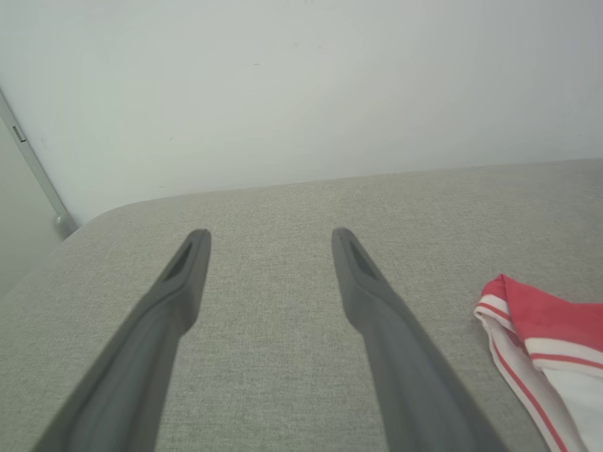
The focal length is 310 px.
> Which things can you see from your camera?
I can see two grey gripper fingers, a grey fabric-like surface, a pale wall and a red and white striped cloth.
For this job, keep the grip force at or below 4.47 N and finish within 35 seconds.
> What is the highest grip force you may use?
4.47 N
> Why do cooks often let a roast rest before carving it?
So it keeps more of its juices.
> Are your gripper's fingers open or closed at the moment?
They are open.
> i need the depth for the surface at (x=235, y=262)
0.310 m
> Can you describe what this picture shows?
My open gripper is over a grey fabric-like surface in front of a pale wall, with a piece of red and white cloth at the right edge.
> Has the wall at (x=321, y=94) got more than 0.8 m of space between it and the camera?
No
